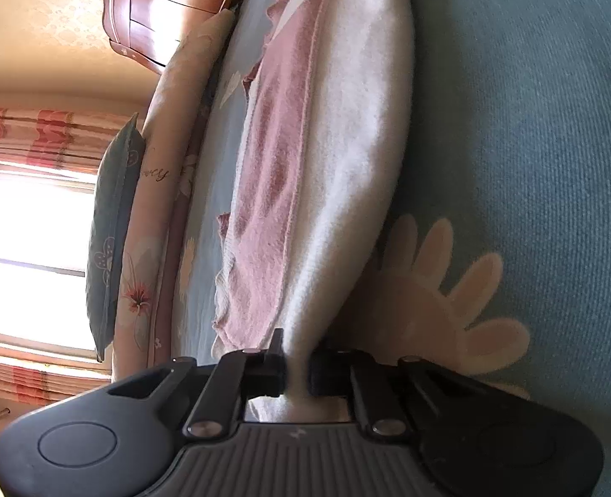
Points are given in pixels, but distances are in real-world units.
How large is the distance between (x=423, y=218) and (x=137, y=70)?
6.834 feet

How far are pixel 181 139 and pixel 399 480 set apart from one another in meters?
0.88

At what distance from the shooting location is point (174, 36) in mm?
999

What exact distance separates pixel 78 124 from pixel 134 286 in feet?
6.04

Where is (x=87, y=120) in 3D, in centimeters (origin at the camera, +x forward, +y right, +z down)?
(171.0, -157.9, -94.4)

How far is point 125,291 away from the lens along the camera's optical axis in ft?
2.38

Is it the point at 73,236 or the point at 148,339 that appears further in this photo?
the point at 73,236

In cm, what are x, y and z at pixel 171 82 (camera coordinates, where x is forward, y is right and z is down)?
(75.4, -38.7, -48.8)

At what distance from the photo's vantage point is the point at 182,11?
839 millimetres

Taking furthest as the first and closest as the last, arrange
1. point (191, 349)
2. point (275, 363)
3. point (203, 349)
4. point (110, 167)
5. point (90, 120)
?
point (90, 120) → point (110, 167) → point (191, 349) → point (203, 349) → point (275, 363)

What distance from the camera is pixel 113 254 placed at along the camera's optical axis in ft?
2.47

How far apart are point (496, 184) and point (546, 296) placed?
0.04 metres

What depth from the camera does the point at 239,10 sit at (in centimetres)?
75.2

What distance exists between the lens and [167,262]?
2.507ft

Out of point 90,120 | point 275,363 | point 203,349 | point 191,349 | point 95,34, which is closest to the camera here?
point 275,363

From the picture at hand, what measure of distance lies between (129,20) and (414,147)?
4.849ft

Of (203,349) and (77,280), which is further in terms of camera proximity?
(77,280)

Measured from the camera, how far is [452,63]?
0.11 meters

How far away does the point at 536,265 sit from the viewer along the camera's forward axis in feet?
0.25

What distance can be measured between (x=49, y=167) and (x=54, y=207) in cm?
36.1

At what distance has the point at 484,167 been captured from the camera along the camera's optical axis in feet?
0.32

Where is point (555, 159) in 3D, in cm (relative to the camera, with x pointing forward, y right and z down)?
(7.1, 7.9, -2.8)

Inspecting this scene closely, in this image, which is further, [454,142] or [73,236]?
[73,236]
